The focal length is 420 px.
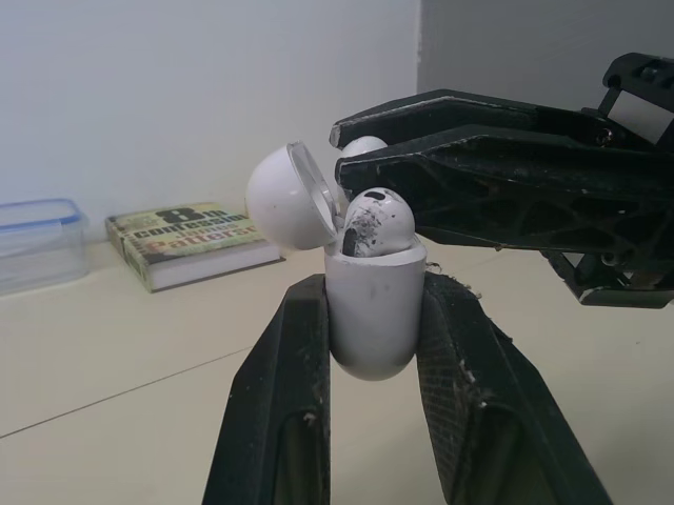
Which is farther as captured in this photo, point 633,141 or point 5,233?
point 5,233

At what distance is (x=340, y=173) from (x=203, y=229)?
469 millimetres

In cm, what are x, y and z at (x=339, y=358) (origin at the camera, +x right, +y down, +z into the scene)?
(0.0, 2.1, 8.4)

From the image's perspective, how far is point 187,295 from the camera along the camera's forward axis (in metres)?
0.423

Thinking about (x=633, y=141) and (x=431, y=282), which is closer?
(x=431, y=282)

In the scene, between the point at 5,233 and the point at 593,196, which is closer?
the point at 593,196

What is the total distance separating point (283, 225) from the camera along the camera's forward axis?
0.249ft

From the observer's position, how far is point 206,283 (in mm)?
451

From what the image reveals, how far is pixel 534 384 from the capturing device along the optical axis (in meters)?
0.063

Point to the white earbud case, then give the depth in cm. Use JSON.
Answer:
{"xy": [371, 317], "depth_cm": 7.7}

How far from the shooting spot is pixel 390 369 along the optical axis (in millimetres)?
82

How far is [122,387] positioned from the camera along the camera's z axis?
11.04 inches

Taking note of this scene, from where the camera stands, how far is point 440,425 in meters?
0.069

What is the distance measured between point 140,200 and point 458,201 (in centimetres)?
61.0

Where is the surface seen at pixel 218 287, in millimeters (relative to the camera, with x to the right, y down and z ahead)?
(-127, 35, 439)

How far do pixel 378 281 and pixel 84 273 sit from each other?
491 mm

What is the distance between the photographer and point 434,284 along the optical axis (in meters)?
0.082

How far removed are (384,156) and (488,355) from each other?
1.74 inches
